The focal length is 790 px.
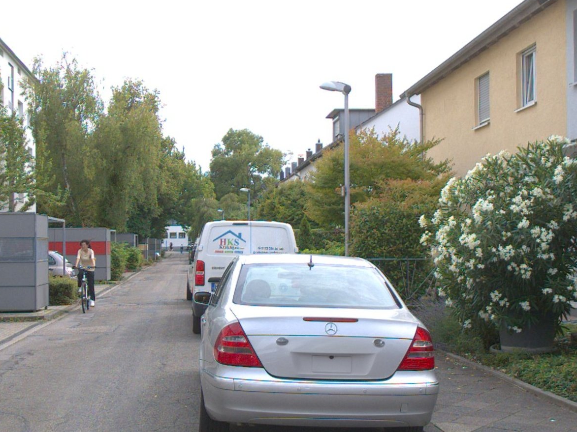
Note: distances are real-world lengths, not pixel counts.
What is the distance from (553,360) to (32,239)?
1333cm

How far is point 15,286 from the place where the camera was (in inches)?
722

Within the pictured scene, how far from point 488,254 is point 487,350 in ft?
3.84

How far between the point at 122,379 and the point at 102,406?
1.52m

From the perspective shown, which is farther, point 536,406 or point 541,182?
point 541,182

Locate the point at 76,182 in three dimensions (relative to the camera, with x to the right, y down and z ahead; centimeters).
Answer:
(-1335, -202, 4928)

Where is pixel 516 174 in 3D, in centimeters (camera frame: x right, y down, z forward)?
(289, -50, 1038)

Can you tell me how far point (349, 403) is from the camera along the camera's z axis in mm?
5361

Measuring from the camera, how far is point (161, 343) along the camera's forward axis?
487 inches

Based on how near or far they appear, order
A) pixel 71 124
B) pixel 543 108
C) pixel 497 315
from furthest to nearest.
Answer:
pixel 71 124 → pixel 543 108 → pixel 497 315

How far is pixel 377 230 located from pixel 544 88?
458 cm

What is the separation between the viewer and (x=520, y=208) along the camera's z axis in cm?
947

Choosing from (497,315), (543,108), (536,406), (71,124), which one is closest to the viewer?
(536,406)

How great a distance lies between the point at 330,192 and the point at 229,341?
14916mm

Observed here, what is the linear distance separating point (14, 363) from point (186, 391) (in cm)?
353

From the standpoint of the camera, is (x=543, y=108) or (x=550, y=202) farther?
(x=543, y=108)

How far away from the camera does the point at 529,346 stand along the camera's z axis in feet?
32.1

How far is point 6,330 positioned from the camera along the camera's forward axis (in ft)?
51.4

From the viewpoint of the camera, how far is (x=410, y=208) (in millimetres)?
15387

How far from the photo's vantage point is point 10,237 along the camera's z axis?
60.2 ft

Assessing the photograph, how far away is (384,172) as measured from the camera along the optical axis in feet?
62.1

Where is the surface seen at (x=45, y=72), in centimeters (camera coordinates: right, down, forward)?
(-1527, -860, 4914)

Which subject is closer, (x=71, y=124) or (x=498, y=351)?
(x=498, y=351)
